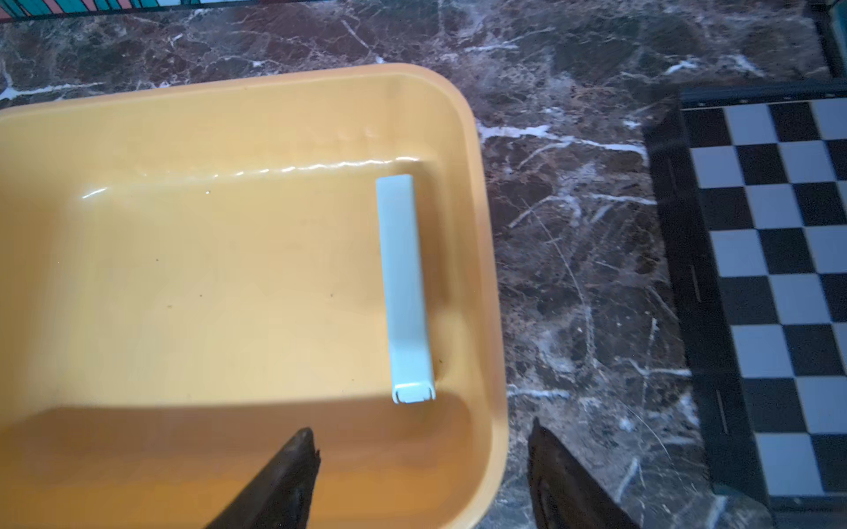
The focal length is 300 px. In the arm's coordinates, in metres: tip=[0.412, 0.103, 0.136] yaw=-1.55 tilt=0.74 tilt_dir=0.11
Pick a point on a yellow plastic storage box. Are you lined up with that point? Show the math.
Yellow plastic storage box: at (184, 105)
Where the gripper would land if lowered straight down: (432, 401)
Gap right in the picture ≈ -0.161 m
Gap up in the picture ≈ 0.172 m
Picture right, in the arm's axes = (cos(yaw), sin(yaw)) = (cos(-1.55), sin(-1.55)) = (0.021, -1.000)
Picture up, in the arm's axes = (-sin(yaw), cos(yaw)) = (1.000, 0.021)
Move = gap right × picture right + gap up × picture up = -0.161 × (0.021, -1.000) + 0.172 × (1.000, 0.021) = (0.169, 0.165) m
New position = tip + move = (0.412, 0.103) + (0.169, 0.165) = (0.581, 0.268) m
Distance to move = √(0.169² + 0.165²) = 0.236 m
Lined up (within 0.02 m)? 0.236 ≥ 0.02, so no
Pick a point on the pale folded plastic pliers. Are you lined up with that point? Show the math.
Pale folded plastic pliers: at (405, 288)
Where the gripper would land if lowered straight down: (432, 401)
Gap right in the picture ≈ -0.017 m
Gap up in the picture ≈ 0.064 m
Picture right, in the arm's axes = (cos(yaw), sin(yaw)) = (cos(-1.55), sin(-1.55)) = (0.021, -1.000)
Picture up, in the arm's axes = (-sin(yaw), cos(yaw)) = (1.000, 0.021)
Move = gap right × picture right + gap up × picture up = -0.017 × (0.021, -1.000) + 0.064 × (1.000, 0.021) = (0.064, 0.018) m
New position = tip + move = (0.412, 0.103) + (0.064, 0.018) = (0.476, 0.121) m
Distance to move = √(0.064² + 0.018²) = 0.066 m
Lined up (within 0.02 m)? 0.066 ≥ 0.02, so no
